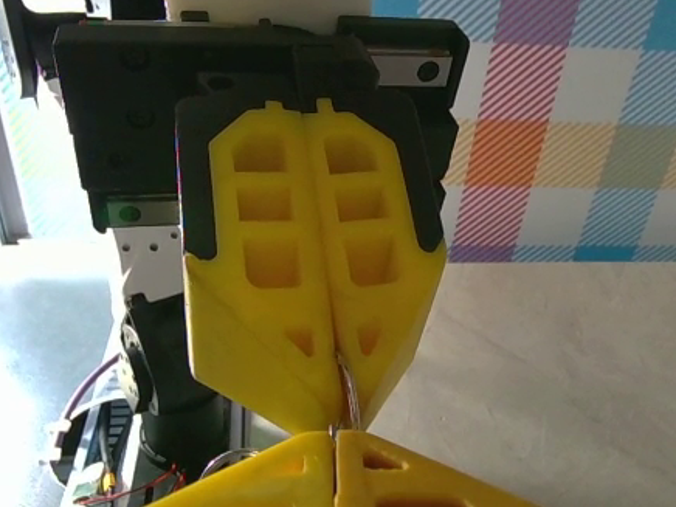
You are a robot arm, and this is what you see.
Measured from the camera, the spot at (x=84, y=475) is 18.2 inches away.
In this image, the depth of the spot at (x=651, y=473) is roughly 19.8 inches.
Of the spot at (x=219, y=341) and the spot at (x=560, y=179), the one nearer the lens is the spot at (x=219, y=341).
